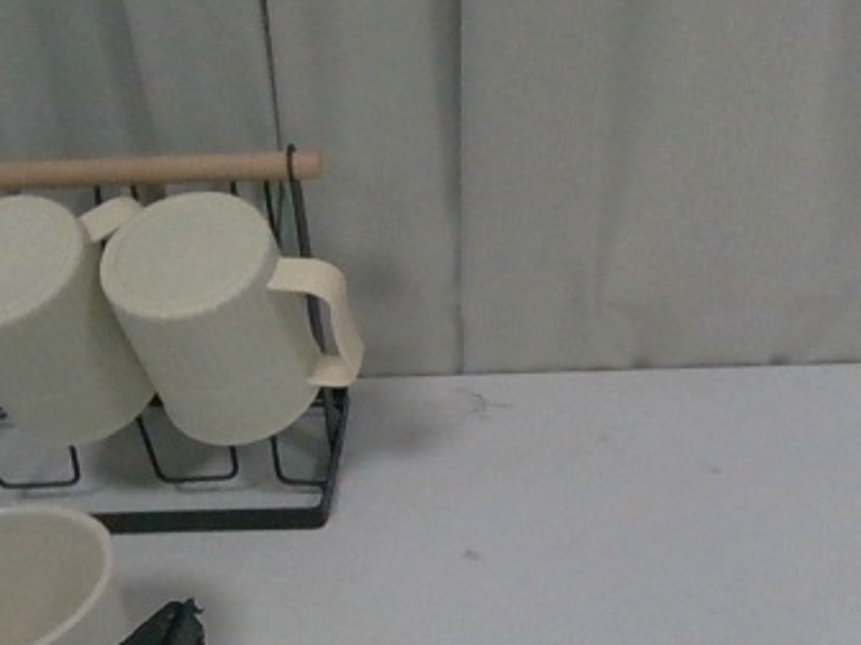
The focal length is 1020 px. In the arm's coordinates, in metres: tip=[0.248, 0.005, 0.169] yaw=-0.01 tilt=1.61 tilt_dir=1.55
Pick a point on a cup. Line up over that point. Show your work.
Cup: at (198, 282)
Spot straight below the gripper: below the picture
Gap right in the picture: about -0.134 m
Gap up in the picture: about 0.321 m
Picture right, in the arm's axes = (cos(yaw), sin(yaw)) = (cos(-0.01), sin(-0.01)) = (1.000, -0.010)
Picture up, in the arm's axes = (-sin(yaw), cos(yaw)) = (0.010, 1.000)
Move = gap right * picture right + gap up * picture up = -0.134 * (1.000, -0.010) + 0.321 * (0.010, 1.000) = (-0.131, 0.322) m
Target = tip + move = (0.248, 0.005) + (-0.131, 0.322) = (0.117, 0.327) m
Distance to move = sqrt((-0.131)^2 + 0.322^2) = 0.348 m
Lined up to begin with (within 0.02 m)? 0.348 >= 0.02, so no
